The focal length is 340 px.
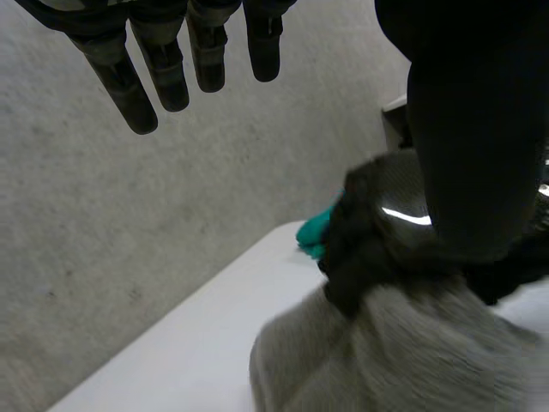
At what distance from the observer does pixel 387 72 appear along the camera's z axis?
1.772 meters

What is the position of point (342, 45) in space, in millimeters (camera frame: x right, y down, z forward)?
(288, -701, 1433)

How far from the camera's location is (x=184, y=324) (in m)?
0.592

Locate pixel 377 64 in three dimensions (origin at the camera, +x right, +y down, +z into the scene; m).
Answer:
(0.512, -0.726, 1.687)

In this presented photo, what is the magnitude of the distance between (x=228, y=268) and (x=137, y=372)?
0.319 m

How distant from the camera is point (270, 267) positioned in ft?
2.218

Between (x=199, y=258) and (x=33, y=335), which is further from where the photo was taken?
(x=199, y=258)

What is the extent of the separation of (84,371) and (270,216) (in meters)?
0.554

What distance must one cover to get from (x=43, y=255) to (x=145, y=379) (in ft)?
0.852

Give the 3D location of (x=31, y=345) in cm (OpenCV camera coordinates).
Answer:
(-37.1, 20.8, 50.7)

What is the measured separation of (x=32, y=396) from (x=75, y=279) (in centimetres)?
17.5

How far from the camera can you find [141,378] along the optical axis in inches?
18.78

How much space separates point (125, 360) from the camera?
1.837 ft

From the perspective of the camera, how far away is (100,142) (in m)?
0.629

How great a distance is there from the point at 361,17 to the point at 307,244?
4.735ft

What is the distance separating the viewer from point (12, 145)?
20.79 inches

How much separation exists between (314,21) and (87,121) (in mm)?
1001

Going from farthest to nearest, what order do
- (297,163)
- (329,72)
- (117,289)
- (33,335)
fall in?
(329,72)
(297,163)
(117,289)
(33,335)

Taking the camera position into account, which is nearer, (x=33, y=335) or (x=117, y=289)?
(x=33, y=335)

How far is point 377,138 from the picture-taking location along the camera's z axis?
1.547 m

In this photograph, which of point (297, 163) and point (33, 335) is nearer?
point (33, 335)

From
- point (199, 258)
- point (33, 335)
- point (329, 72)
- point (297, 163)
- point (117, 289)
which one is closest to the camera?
point (33, 335)

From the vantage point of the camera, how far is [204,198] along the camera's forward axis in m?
0.786
